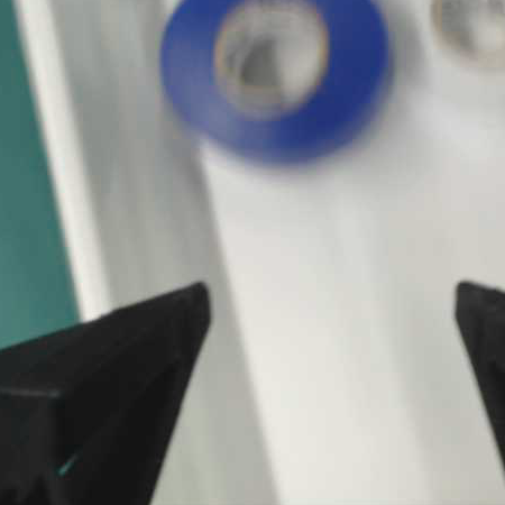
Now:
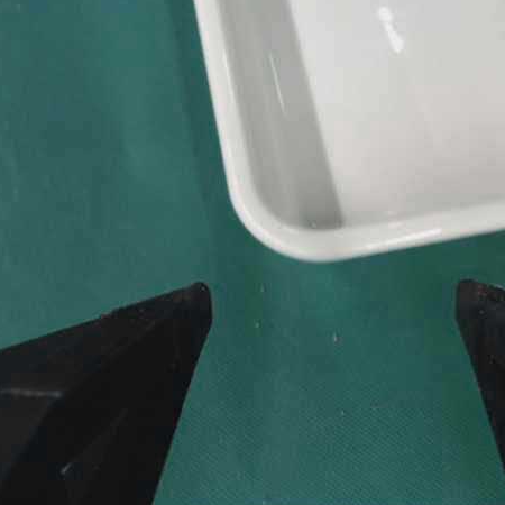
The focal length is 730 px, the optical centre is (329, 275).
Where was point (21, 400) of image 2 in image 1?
on the gripper
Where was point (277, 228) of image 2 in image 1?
out of view
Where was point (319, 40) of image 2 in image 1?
[279, 388]
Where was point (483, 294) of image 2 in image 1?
on the gripper
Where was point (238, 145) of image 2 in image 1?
out of view
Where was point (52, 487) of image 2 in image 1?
on the gripper
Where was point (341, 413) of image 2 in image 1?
out of view
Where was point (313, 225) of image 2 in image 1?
out of view
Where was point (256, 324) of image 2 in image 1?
out of view
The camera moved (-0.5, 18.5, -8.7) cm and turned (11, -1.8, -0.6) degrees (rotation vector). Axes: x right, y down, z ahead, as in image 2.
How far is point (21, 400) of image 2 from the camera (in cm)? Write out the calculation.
Same point in image 1: it moves with the camera, so can't triangulate
Depth ≈ 8.7 cm
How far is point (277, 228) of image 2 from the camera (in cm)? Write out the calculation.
Same point in image 1: out of view, so can't triangulate
Depth ≈ 24.6 cm
